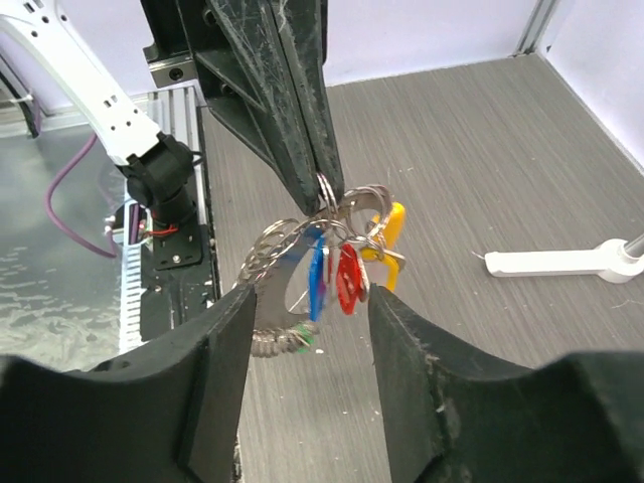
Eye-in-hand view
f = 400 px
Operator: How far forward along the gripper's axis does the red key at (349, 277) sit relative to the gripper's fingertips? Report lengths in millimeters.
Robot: 8 mm.
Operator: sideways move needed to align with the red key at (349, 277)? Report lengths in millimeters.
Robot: 15 mm to the right.
